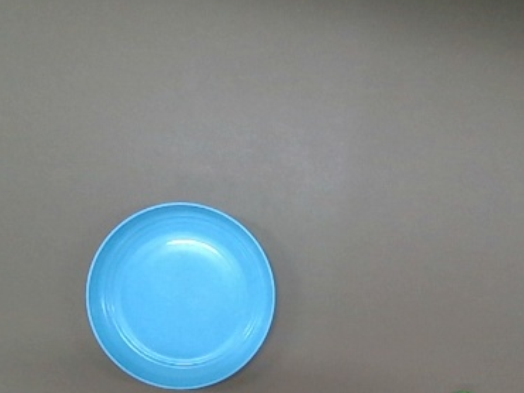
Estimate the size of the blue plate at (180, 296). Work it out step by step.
Physical size: about 20.1 cm
Edges: (85, 296), (276, 296)
Size in the image = 276 - 85 = 191 px
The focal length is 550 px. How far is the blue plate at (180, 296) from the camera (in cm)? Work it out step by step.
Depth = focal length * physical size / size in the image = 550 * 20.1 / 191 = 57.9 cm
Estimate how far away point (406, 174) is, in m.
0.609
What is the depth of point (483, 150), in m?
0.612
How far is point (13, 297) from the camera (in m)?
0.591
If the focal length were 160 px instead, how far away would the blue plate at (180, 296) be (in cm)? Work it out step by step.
Depth = focal length * physical size / size in the image = 160 * 20.1 / 191 = 16.8 cm
